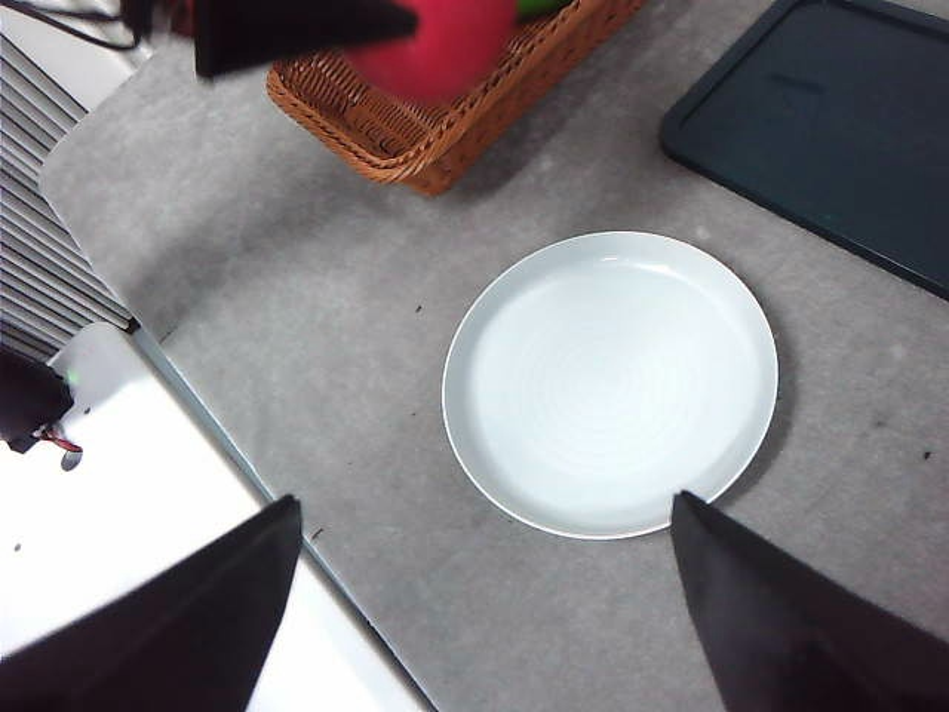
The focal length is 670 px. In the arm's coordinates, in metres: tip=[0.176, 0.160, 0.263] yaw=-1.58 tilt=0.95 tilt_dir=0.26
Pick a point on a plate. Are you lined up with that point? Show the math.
Plate: at (611, 383)
Spot straight below the gripper: (661, 661)
Gap right in the picture ≈ -0.007 m
Gap up in the picture ≈ 0.144 m
Picture right, in the arm's axes = (cos(yaw), sin(yaw)) = (cos(-1.58), sin(-1.58)) = (-0.009, -1.000)
Picture up, in the arm's axes = (-sin(yaw), cos(yaw)) = (1.000, -0.009)
Move = gap right · picture right + gap up · picture up = -0.007 · (-0.009, -1.000) + 0.144 · (1.000, -0.009) = (0.144, 0.006) m
New position = tip + move = (0.176, 0.160) + (0.144, 0.006) = (0.320, 0.166) m
Length of the move = √(0.144² + 0.006²) = 0.144 m
Lined up (within 0.02 m)? 0.144 ≥ 0.02, so no
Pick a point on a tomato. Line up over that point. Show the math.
Tomato: at (447, 45)
Spot straight below the gripper: (661, 661)
Gap right in the picture ≈ -0.037 m
Gap up in the picture ≈ 0.221 m
Picture right, in the arm's axes = (cos(yaw), sin(yaw)) = (cos(-1.58), sin(-1.58)) = (-0.009, -1.000)
Picture up, in the arm's axes = (-sin(yaw), cos(yaw)) = (1.000, -0.009)
Move = gap right · picture right + gap up · picture up = -0.037 · (-0.009, -1.000) + 0.221 · (1.000, -0.009) = (0.221, 0.035) m
New position = tip + move = (0.176, 0.160) + (0.221, 0.035) = (0.397, 0.195) m
Length of the move = √(0.221² + 0.035²) = 0.224 m
Lined up to begin with (within 0.02 m)? 0.224 ≥ 0.02, so no
